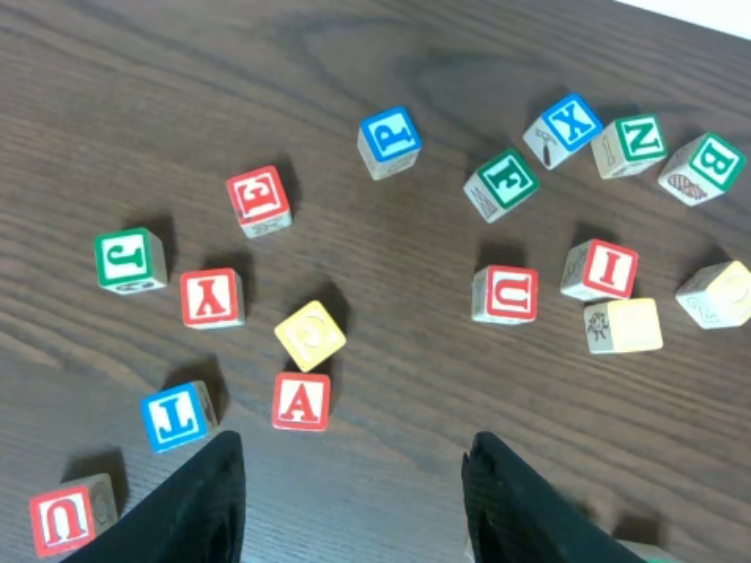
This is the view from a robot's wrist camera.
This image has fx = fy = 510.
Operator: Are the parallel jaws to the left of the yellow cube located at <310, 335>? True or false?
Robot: False.
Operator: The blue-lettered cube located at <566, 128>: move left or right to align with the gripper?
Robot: Left.
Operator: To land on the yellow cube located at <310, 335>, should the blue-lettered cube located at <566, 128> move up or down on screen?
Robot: Down.
